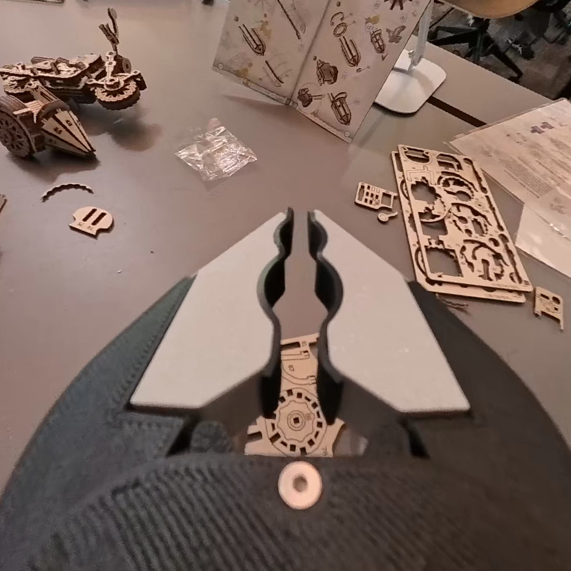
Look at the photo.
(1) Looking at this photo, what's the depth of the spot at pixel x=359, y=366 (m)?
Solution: 0.073 m.
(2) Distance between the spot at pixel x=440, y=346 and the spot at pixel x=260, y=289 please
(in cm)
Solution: 4.5 cm.
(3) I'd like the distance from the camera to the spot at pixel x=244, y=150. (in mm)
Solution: 307 mm.
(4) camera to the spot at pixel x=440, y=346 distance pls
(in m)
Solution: 0.076 m.
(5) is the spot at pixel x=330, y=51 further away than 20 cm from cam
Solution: Yes.
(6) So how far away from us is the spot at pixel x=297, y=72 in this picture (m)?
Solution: 0.340 m.
